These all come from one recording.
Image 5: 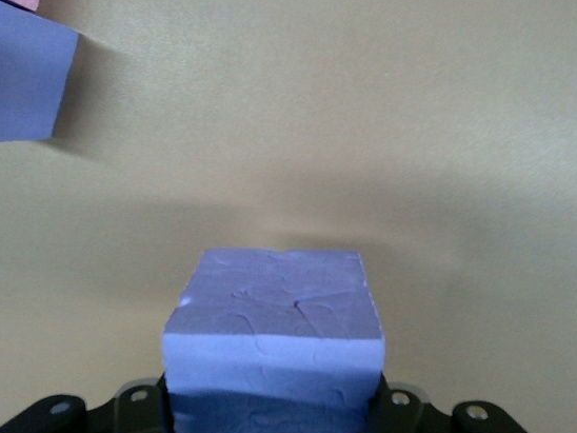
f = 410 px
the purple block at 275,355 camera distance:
4.3 inches
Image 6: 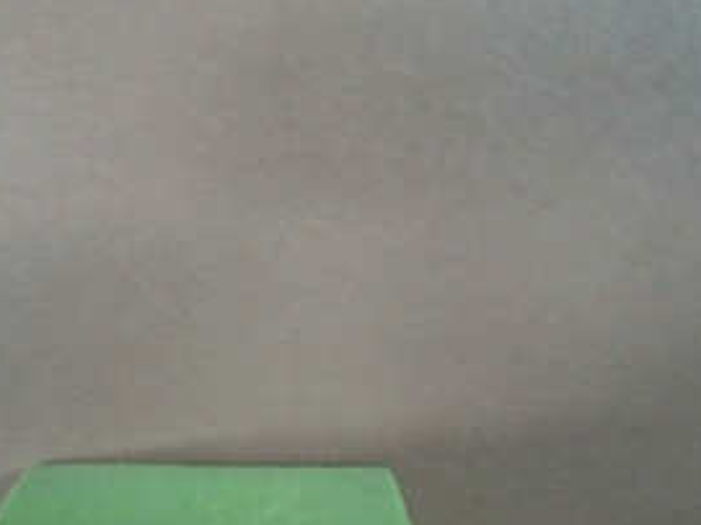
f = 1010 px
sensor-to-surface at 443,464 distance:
6.7 inches
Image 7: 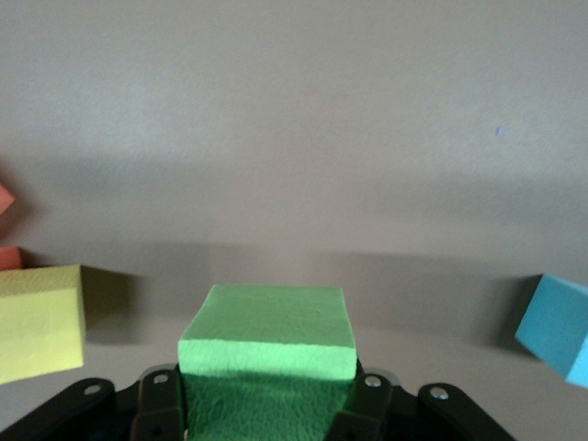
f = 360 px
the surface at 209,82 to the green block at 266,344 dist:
8.9 inches
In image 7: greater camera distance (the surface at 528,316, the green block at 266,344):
the surface at 528,316
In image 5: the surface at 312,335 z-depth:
4.3 inches
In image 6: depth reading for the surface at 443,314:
6.6 inches
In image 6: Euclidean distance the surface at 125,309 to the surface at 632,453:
3.5 inches
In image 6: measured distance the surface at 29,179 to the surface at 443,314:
2.8 inches
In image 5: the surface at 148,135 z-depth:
9.3 inches
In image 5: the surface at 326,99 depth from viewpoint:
9.1 inches
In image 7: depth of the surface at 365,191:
11.2 inches
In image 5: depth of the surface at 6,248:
10.0 inches
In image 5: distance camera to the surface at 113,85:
9.1 inches
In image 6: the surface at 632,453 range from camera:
6.8 inches
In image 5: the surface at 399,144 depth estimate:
9.3 inches
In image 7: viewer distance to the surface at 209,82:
10.8 inches
